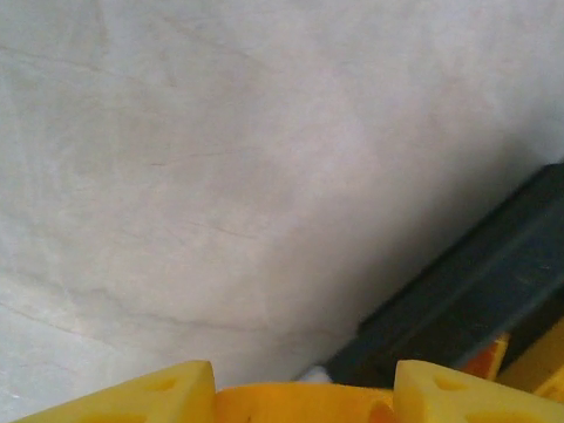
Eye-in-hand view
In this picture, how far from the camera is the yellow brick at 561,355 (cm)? Around 22.1 cm.
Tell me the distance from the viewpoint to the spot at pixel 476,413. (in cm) Around 6.8 cm.
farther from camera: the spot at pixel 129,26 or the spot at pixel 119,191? The spot at pixel 119,191.
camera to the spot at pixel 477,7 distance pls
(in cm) Around 13.0 cm.
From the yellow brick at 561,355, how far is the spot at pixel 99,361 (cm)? Around 21.1 cm.
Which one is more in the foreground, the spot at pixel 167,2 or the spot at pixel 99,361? The spot at pixel 167,2.
